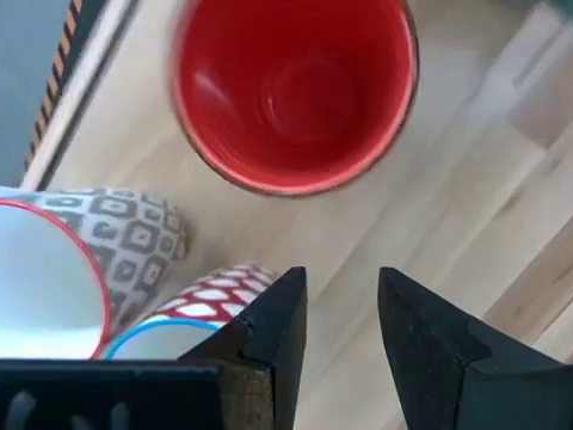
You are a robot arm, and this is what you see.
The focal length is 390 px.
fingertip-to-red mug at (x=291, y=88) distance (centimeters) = 15.8
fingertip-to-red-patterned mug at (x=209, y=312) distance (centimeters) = 7.7
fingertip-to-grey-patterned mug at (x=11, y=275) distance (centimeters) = 15.2
